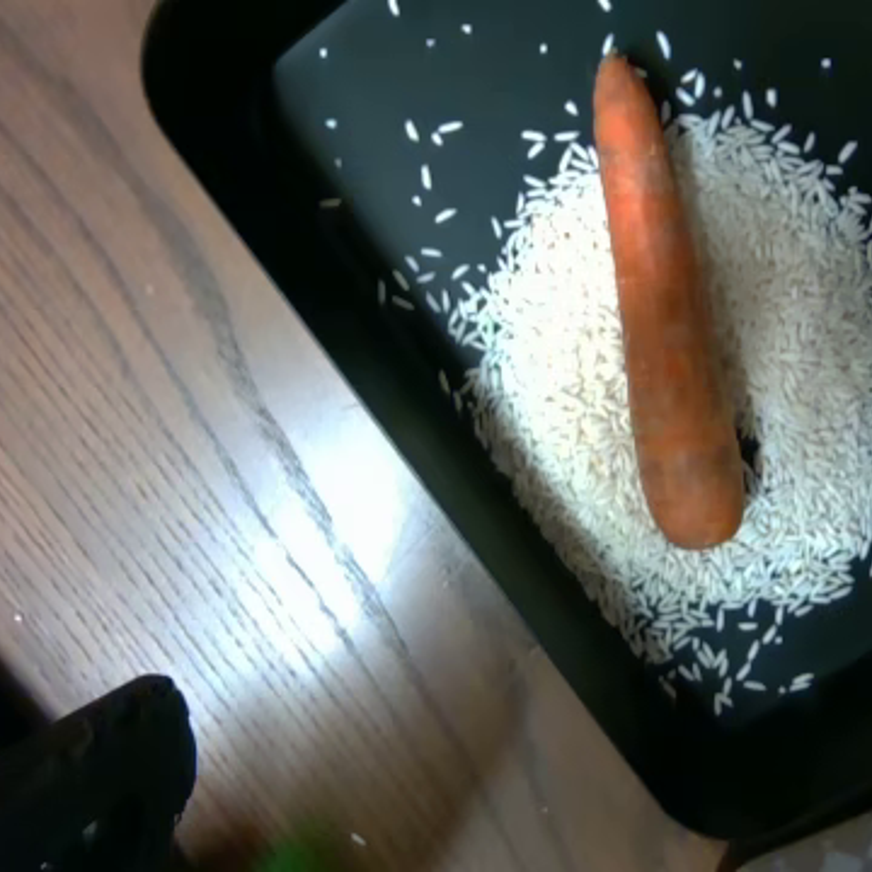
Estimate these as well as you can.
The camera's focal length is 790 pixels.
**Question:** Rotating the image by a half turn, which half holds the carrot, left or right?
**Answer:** left

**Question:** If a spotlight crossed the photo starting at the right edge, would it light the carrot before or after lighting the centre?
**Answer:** before

